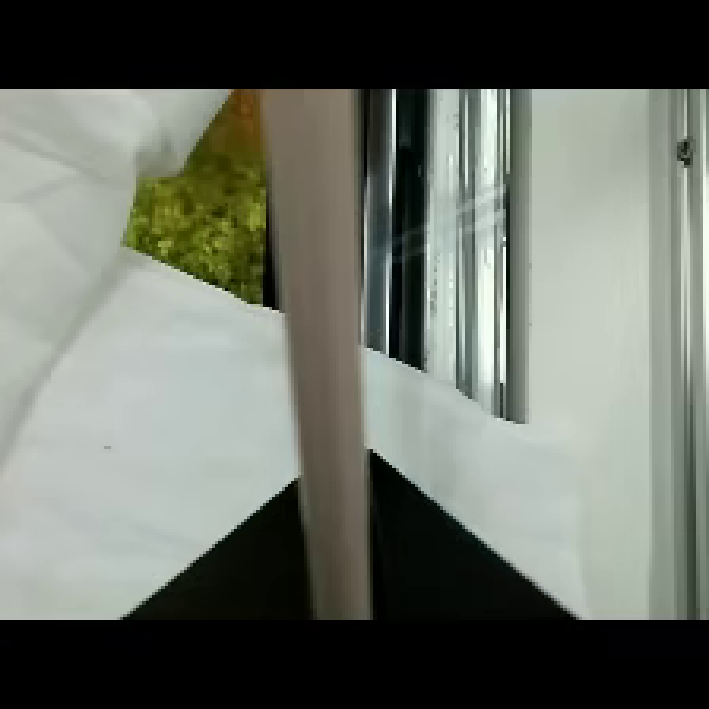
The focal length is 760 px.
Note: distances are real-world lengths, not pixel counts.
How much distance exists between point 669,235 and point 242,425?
21.2 cm

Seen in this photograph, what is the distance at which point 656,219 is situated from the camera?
342mm

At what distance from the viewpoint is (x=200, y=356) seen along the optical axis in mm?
275

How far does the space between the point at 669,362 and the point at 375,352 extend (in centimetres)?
14.0

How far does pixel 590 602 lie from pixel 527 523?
4.6 cm

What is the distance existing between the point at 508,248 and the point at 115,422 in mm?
175

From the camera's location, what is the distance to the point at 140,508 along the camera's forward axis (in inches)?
10.39

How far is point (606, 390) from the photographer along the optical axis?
32.7cm

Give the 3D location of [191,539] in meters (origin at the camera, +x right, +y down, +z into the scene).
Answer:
(-0.049, 0.061, 0.268)

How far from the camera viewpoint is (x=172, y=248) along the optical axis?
27.8 centimetres

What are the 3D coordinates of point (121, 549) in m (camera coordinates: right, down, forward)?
(-0.072, 0.063, 0.261)

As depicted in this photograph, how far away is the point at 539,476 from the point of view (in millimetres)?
311

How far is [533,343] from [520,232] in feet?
0.157

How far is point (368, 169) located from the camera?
0.309 meters

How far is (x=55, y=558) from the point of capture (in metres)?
0.254

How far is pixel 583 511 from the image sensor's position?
0.318 m

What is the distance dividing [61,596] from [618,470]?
0.744 ft

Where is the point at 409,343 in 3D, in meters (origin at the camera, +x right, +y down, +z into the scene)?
(0.032, -0.009, 0.307)
